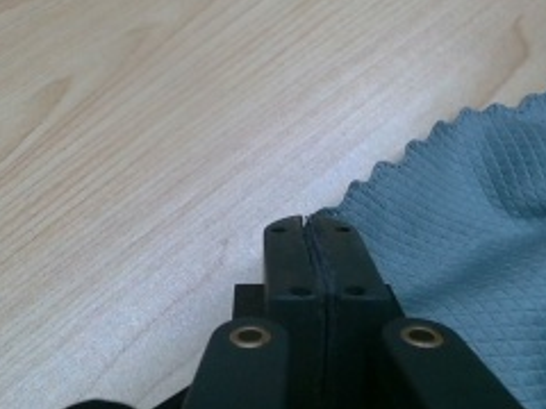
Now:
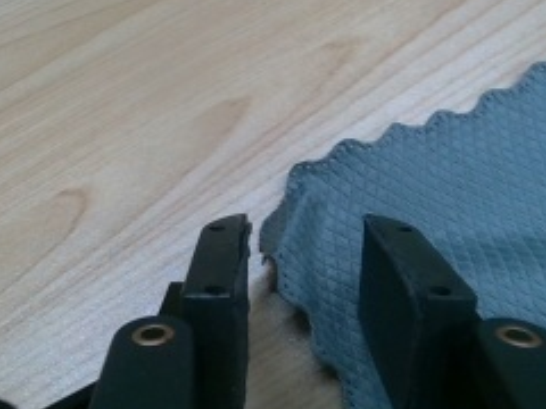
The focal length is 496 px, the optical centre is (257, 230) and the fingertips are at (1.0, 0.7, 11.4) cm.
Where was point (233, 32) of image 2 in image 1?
[59, 30]
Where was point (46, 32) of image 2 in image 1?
out of view
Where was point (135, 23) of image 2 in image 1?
out of view
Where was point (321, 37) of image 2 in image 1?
[126, 26]
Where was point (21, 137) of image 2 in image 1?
out of view
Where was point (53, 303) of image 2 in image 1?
out of view
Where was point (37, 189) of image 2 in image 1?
out of view
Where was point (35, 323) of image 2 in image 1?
out of view
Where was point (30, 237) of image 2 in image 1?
out of view
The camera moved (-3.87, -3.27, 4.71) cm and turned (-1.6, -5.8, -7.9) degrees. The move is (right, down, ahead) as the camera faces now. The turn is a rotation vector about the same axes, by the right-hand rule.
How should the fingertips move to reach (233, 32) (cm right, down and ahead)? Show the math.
Match in image 1: (59, 30)
Lens distortion: small
With the camera's turn undone = (59, 30) rotated by (1.6, 5.8, 7.9) degrees = (142, -1)
Shift in x = 142 - 233 = -91 px
Pixels from centre = 142 - 257 = -115 px
Depth = (focal length * move right - pixels from centre * move ahead) / shift = (496 * (-3.87) - (-115) * 4.71) / (-91) = (-1919.52 - (-541.65)) / (-91) = -1377.87 / (-91) = 15.1 cm
Right of the camera = (x - centre x) * depth / focal length = (233 - 257) * 15.1 / 496 = -0.7 cm
Down from the camera = (y - centre y) * depth / focal length = (32 - 230) * 15.1 / 496 = -6.0 cm
Offset = (right, down, depth) - fingertips = (-0.7, -6.0, 15.1) - (1.0, 0.7, 11.4) = (-1.7, -6.7, 3.7) cm
Between the fingers? no
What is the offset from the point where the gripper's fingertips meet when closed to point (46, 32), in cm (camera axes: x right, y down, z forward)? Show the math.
Match in image 1: out of view, so can't triangulate
Depth by eye ≈ 16.0 cm
Right of the camera = (x - centre x) * depth / focal length = (46 - 257) * 16.0 / 496 = -6.8 cm
Down from the camera = (y - centre y) * depth / focal length = (32 - 230) * 16.0 / 496 = -6.4 cm
Offset = (right, down, depth) - fingertips = (-6.8, -6.4, 16.0) - (1.0, 0.7, 11.4) = (-7.8, -7.1, 4.6) cm
Between the fingers? no
